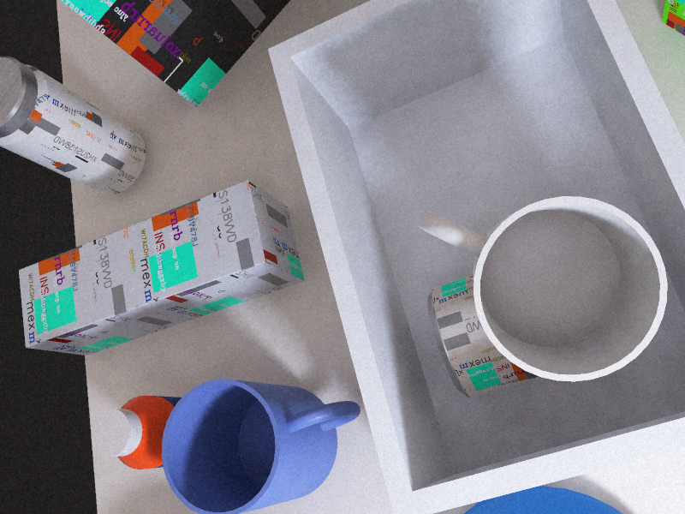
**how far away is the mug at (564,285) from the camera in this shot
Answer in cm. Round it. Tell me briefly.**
I'd estimate 38 centimeters.

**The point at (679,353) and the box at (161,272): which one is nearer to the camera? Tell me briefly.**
The point at (679,353), I think.

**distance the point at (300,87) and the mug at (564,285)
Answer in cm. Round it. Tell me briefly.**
My estimate is 20 centimeters.

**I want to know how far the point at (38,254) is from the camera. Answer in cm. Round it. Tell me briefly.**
Estimated at 172 centimeters.

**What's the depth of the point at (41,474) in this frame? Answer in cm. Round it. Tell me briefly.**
It's roughly 157 centimeters from the lens.

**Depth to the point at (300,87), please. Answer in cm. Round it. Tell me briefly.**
Roughly 43 centimeters.

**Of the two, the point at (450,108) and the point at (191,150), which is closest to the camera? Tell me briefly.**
It's the point at (450,108).

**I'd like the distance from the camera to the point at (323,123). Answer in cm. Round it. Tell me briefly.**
Maybe 46 centimeters.

